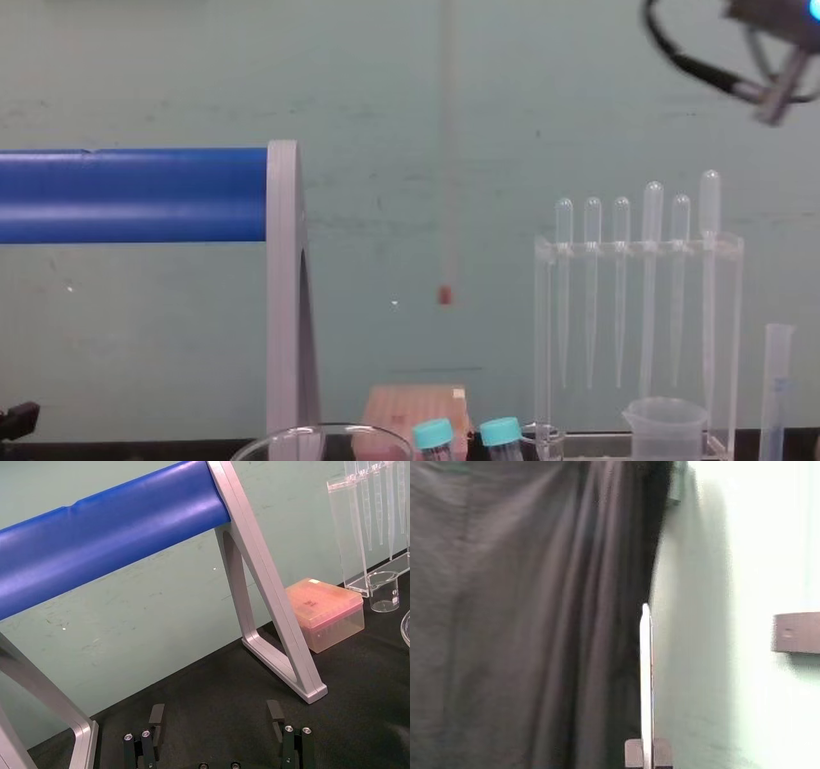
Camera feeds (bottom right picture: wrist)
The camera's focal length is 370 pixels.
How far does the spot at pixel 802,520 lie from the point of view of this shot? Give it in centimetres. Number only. 81
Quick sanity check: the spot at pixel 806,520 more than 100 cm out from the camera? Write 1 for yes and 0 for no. 0
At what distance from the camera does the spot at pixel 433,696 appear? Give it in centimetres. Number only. 124
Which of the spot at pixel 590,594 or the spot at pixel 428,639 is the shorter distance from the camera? spot at pixel 590,594
